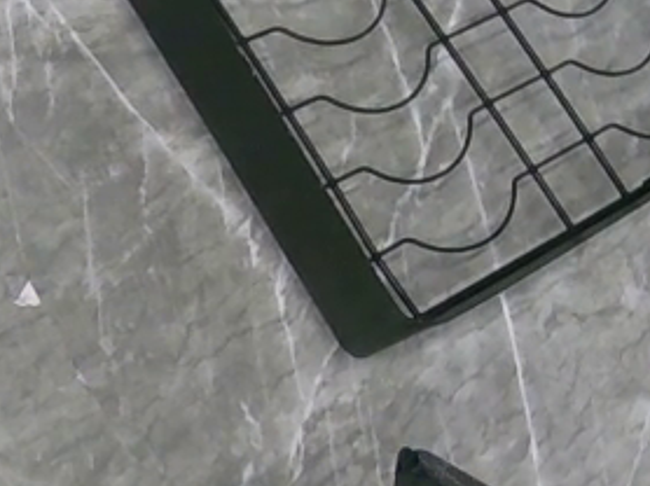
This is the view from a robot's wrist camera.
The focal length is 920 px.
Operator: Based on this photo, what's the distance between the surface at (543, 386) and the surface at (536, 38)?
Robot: About 16.6cm.
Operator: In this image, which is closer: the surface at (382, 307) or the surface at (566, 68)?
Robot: The surface at (382, 307).
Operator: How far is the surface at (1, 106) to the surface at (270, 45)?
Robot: About 12.1cm.
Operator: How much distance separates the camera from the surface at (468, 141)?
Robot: About 42.4cm.
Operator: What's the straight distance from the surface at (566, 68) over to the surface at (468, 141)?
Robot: About 7.8cm.
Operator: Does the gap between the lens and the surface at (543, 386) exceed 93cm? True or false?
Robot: False.
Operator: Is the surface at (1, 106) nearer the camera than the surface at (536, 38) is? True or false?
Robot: True.
